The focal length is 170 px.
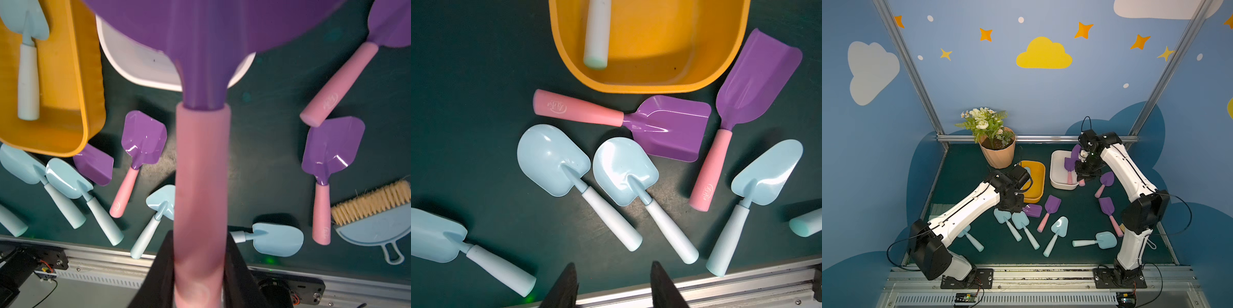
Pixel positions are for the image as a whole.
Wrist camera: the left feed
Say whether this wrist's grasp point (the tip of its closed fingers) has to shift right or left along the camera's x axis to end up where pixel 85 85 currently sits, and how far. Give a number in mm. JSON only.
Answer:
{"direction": "left", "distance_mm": 141}

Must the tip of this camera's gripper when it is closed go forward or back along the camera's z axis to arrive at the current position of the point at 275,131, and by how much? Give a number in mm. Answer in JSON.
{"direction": "forward", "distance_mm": 168}

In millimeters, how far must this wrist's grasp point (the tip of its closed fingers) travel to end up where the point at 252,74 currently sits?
212

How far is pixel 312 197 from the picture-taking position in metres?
0.309

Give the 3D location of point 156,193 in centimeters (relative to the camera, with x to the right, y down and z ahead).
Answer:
(-9.0, 6.6, 31.2)

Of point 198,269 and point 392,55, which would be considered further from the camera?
point 392,55

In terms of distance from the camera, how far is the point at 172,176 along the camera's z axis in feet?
1.015

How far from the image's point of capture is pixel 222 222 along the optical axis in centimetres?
7.0

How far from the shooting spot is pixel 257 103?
249 millimetres

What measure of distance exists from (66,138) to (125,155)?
0.295 ft

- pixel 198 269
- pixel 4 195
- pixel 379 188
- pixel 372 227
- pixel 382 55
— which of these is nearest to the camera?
pixel 198 269

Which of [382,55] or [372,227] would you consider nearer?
[382,55]

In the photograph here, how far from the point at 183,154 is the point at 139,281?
51.1cm

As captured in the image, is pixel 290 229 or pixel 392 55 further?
pixel 290 229

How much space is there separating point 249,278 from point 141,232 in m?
0.362

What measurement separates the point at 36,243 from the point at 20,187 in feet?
0.559

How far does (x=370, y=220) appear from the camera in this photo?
31.1 centimetres

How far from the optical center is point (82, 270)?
1.463ft

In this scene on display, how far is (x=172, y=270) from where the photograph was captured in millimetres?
79

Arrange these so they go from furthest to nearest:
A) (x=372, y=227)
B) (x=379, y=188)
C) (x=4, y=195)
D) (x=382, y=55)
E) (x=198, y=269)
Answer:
(x=4, y=195) > (x=372, y=227) > (x=379, y=188) > (x=382, y=55) > (x=198, y=269)

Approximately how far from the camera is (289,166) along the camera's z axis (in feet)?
0.944

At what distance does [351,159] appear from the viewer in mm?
264

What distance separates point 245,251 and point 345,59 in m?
0.345

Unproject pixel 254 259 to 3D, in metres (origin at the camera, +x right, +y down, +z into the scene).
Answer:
(0.099, 0.207, 0.383)

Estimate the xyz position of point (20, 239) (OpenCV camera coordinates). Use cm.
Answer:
(-48.2, 20.7, 42.1)

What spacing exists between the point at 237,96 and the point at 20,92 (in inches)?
12.50

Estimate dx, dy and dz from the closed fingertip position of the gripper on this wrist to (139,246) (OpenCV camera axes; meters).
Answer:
(-0.130, 0.131, 0.257)
